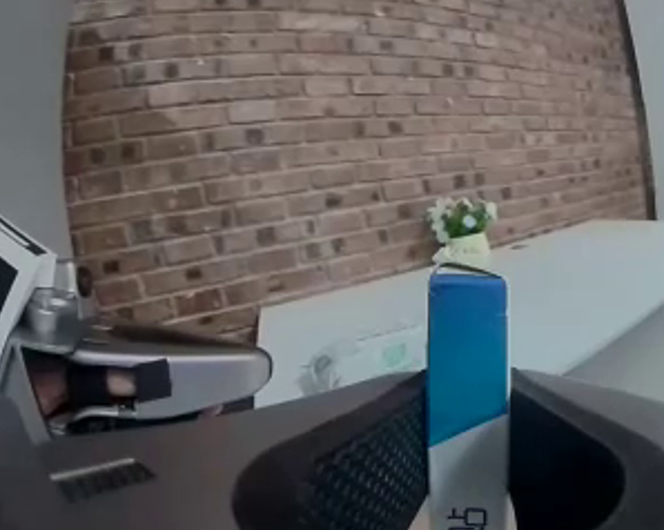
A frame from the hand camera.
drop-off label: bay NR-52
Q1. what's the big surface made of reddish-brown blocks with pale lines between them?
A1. a brick wall

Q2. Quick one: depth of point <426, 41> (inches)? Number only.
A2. 32.6

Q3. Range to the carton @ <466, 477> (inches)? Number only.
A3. 3.9

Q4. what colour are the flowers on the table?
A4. the flowers are white with green leaves.

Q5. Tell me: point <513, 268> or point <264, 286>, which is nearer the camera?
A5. point <513, 268>

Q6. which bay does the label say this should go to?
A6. NR-52

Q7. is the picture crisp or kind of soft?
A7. kind of soft and blurry

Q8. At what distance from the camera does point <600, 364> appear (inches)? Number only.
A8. 30.3

